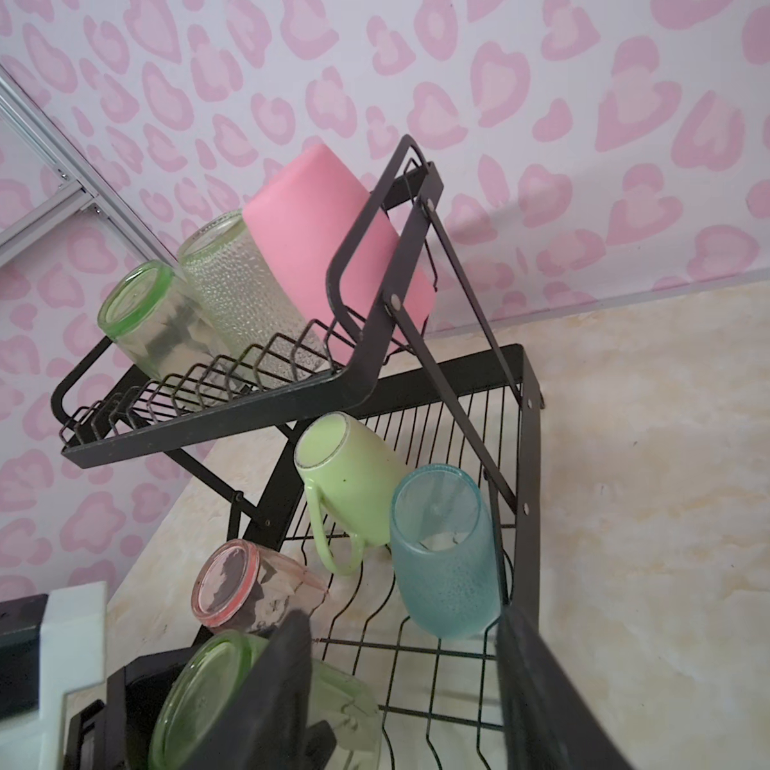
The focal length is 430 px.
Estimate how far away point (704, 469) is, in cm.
32.0
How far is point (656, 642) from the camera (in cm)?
27.0
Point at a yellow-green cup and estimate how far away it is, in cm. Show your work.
Position in the image: (348, 466)
Edge pixels: (310, 520), (389, 447)
Size in the image = √((389 - 310)² + (520 - 447)²) = 108 px
Actual size ≈ 8.7 cm
Depth = focal length · actual size / size in the image = 430 · 8.7 / 108 = 34.6 cm
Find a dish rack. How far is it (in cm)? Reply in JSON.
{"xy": [455, 412], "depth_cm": 25.6}
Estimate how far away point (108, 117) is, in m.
0.603
